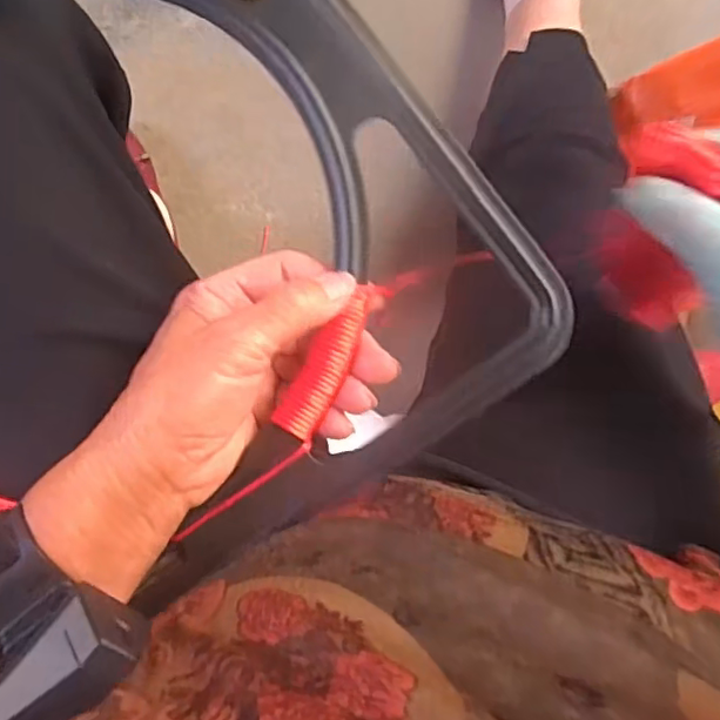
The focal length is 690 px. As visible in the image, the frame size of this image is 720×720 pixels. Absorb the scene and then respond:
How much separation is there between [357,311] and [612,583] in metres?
0.144

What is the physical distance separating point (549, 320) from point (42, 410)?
0.248m

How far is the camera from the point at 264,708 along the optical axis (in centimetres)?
19.9

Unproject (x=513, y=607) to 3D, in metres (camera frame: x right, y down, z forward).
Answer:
(0.048, 0.083, 0.243)

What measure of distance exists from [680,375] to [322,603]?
11.90 inches

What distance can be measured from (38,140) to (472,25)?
70.5cm

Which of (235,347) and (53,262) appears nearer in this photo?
(235,347)

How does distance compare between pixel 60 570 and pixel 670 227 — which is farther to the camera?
pixel 670 227

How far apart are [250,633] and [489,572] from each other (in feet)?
0.282

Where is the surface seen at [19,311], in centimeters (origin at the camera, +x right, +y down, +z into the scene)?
(-17.8, -2.5, 33.1)

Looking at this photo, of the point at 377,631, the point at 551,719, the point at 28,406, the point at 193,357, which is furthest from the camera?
the point at 28,406

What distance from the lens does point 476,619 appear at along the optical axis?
24.2 cm

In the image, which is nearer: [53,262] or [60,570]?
[60,570]

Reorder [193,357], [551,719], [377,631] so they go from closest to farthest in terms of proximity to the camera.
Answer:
[551,719], [377,631], [193,357]

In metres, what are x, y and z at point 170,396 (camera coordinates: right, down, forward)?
(-0.075, 0.014, 0.258)

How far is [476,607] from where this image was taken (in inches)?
9.67

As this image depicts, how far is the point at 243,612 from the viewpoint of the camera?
247 mm

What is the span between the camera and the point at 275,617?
0.239 m

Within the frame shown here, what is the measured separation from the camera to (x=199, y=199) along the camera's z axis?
0.835 m

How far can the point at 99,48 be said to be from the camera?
0.390m

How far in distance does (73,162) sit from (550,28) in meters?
0.591

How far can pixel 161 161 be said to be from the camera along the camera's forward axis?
0.831m

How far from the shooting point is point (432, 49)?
87.4 centimetres
